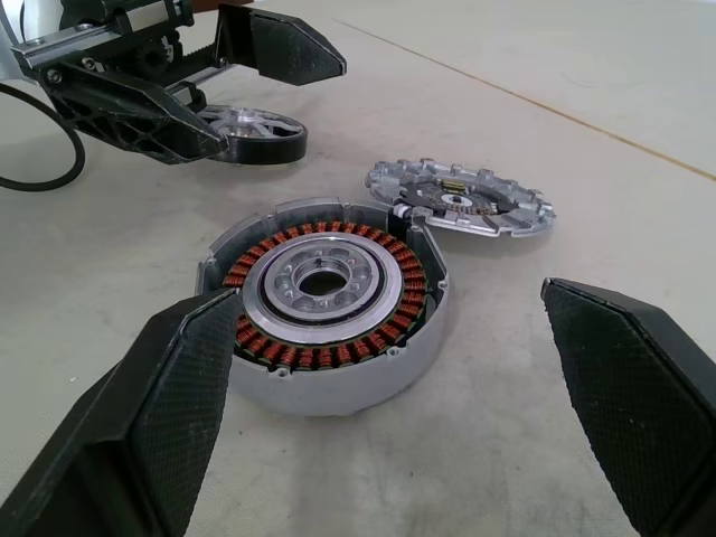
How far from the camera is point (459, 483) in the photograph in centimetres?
13.1

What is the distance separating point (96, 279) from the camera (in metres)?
0.206

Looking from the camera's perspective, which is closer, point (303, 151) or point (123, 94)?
point (123, 94)

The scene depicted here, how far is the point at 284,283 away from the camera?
16.5cm

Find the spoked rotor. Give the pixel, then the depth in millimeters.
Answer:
[254,131], 251 millimeters

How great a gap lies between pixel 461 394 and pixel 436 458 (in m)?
0.024

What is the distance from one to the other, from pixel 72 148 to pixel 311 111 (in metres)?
0.166

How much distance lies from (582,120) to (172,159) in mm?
262

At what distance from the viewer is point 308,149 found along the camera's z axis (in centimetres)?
29.3

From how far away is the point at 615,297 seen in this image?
80mm

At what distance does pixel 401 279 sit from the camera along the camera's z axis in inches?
6.35

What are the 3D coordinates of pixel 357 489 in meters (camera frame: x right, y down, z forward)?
(0.001, 0.066, 0.131)

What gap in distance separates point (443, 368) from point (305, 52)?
0.157 metres

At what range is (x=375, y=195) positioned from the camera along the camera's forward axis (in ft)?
0.700

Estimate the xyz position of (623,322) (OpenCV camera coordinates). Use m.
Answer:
(0.045, 0.009, 0.072)

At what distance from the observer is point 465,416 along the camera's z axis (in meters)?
0.145

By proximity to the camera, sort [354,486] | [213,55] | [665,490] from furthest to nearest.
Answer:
1. [213,55]
2. [354,486]
3. [665,490]

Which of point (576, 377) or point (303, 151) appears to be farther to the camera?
point (303, 151)
